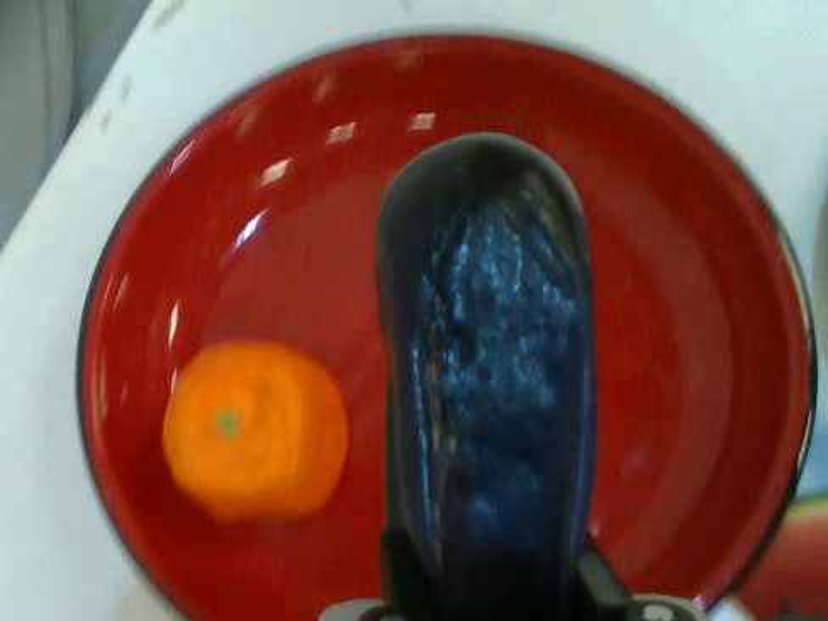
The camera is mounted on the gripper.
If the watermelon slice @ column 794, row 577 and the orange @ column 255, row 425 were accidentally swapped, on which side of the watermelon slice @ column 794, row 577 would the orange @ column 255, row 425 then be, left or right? right
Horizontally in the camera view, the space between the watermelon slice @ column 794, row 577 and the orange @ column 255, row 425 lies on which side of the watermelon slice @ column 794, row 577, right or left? left
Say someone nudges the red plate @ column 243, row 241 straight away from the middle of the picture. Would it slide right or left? left
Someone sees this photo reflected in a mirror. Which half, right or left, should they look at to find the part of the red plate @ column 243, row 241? right
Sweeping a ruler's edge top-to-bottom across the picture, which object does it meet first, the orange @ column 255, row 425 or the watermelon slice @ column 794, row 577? the orange
